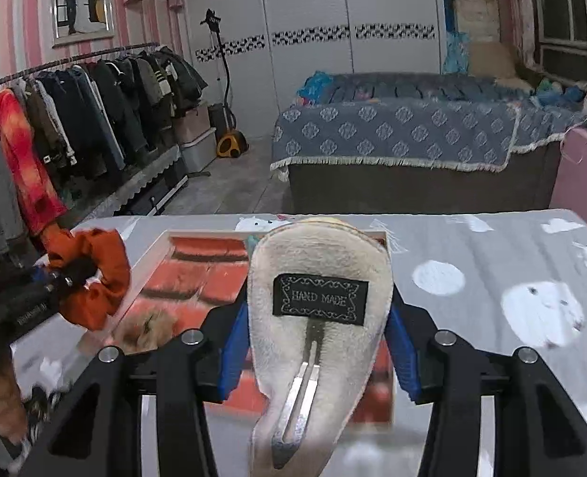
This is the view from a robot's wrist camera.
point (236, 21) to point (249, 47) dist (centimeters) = 38
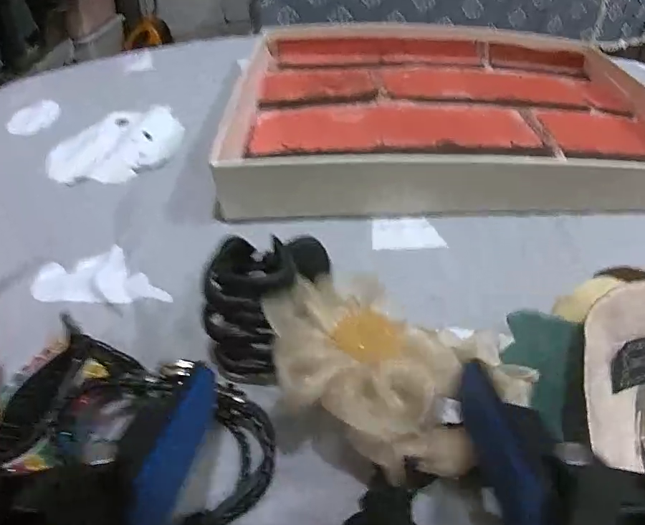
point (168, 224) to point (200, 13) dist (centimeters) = 341
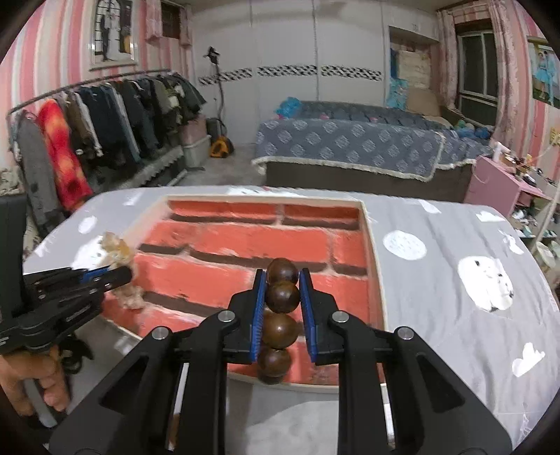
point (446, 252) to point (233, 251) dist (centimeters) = 29
